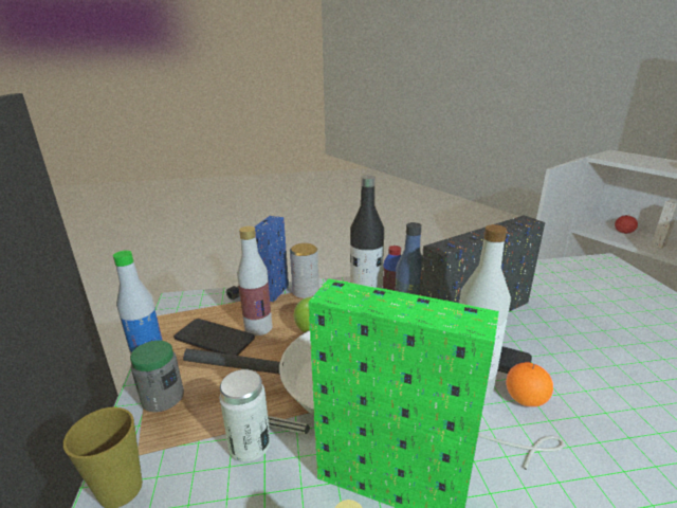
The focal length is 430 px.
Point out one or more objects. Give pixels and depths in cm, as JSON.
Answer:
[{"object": "bottle", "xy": [253, 286], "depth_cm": 85.1}, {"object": "box", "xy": [398, 393], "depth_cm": 47.9}, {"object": "jar", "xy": [157, 376], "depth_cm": 68.2}, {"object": "can", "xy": [304, 270], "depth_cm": 99.2}]

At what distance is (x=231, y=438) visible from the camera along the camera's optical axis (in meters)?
0.611

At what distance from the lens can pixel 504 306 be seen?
0.658 metres

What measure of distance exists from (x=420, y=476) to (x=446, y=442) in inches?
2.90

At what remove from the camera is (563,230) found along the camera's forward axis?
1.851 meters

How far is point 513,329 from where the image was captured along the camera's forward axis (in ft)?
2.991

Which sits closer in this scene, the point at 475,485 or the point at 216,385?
the point at 475,485

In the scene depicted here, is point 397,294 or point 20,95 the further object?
point 20,95

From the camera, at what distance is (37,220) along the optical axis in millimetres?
865

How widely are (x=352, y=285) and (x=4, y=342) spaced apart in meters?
0.642

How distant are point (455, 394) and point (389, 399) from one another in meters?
0.077

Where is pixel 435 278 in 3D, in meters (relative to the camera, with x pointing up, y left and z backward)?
(-0.047, -0.183, -0.809)

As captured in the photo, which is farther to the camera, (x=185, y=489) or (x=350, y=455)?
(x=185, y=489)

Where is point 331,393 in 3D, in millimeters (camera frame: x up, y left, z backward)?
(-169, 8, -520)

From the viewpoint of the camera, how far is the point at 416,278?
2.808 ft

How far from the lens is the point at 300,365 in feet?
2.640

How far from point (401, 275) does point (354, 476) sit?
0.401 m

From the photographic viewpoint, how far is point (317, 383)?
523 mm
